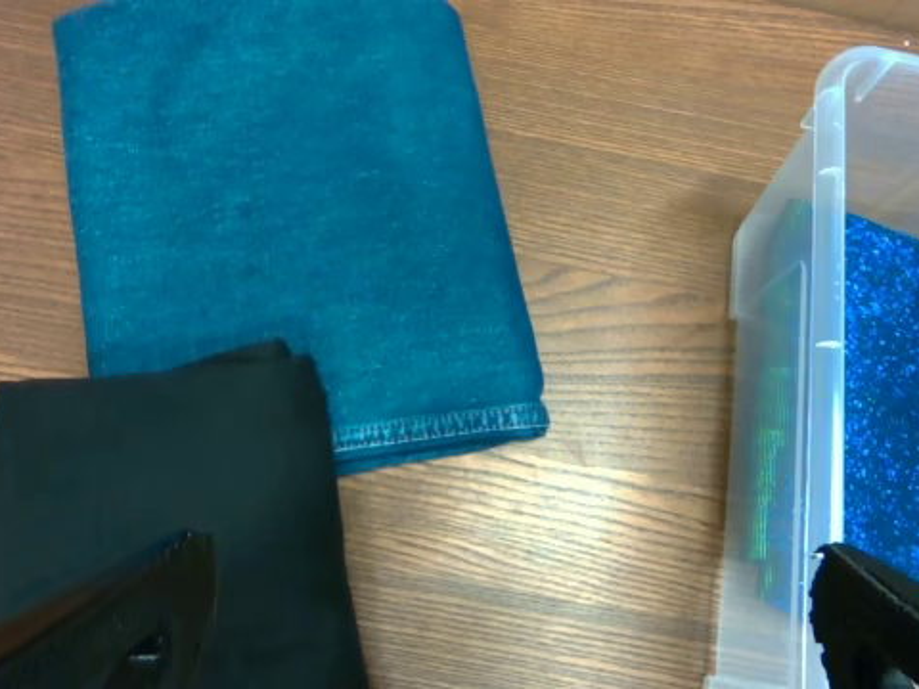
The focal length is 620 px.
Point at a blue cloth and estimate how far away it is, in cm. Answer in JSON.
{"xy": [290, 217], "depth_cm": 32.6}
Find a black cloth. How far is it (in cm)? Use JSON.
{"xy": [133, 458], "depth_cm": 25.9}
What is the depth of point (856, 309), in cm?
33.1
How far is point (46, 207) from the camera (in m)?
0.37
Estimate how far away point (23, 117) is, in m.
0.39
